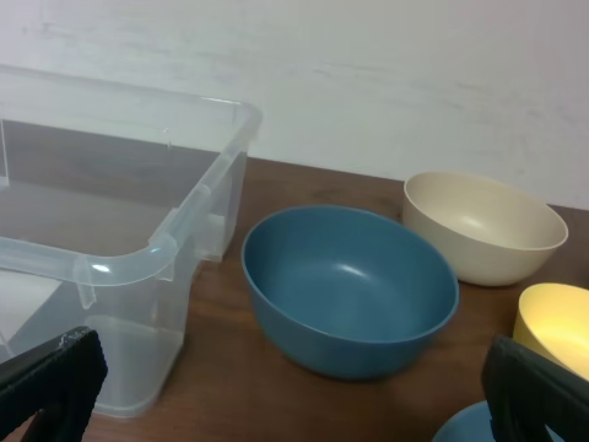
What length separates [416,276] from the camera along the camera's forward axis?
351 millimetres

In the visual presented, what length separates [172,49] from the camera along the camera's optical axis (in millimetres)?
542

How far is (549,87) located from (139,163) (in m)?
0.527

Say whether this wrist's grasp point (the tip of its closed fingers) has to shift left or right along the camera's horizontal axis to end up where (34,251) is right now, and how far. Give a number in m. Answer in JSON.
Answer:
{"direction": "left", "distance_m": 0.112}

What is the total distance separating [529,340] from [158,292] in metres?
0.271

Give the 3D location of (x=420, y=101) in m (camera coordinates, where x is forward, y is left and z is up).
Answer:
(0.544, -0.171, 0.163)

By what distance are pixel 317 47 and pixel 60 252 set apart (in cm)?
44.5

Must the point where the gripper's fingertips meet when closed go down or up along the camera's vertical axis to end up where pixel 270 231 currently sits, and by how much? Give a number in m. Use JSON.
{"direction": "up", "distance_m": 0.025}

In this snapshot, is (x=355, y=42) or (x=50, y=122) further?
(x=355, y=42)

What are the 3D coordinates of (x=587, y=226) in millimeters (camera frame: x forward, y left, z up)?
(562, -412, -8)

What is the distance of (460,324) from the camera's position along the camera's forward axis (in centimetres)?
35.9

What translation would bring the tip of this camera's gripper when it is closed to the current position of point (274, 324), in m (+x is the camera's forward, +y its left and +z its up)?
(0.174, 0.012, -0.035)

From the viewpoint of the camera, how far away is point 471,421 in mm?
208

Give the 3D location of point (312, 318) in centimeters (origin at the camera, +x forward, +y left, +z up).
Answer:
(34.0, -1.5, -8.3)

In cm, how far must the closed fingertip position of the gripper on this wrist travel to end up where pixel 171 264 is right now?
11.0

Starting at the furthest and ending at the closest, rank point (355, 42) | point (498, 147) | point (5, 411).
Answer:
point (498, 147), point (355, 42), point (5, 411)

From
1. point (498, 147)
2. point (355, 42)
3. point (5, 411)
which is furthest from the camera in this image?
point (498, 147)

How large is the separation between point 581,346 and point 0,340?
435mm

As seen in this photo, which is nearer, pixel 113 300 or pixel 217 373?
pixel 113 300

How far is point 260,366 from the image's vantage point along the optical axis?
0.294m

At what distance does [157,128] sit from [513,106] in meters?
0.462

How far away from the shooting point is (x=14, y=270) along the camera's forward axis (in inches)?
7.31

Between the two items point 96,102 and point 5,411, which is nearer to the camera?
point 5,411

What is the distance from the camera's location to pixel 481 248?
0.364 m

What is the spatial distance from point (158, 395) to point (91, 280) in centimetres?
13.1

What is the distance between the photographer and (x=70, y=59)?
1.852 feet

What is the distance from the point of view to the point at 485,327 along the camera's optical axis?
1.182 ft
